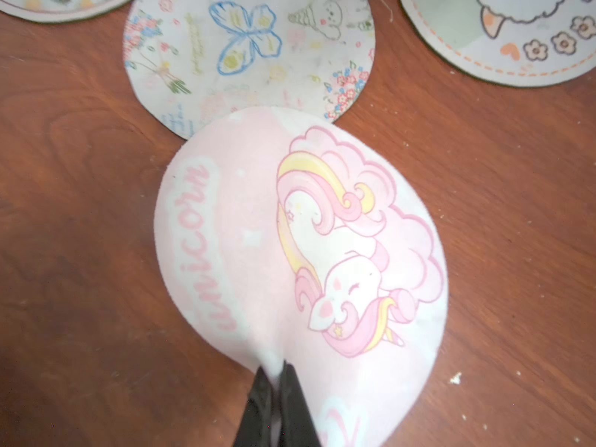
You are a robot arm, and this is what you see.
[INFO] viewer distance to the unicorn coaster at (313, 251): 13 cm
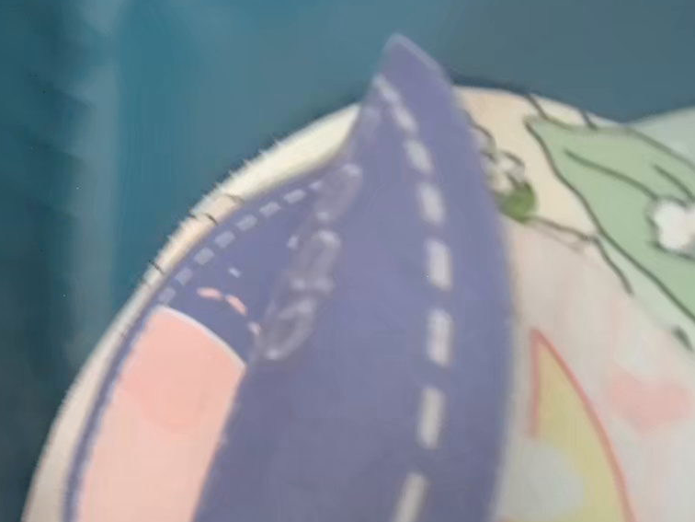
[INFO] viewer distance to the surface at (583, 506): 13 cm
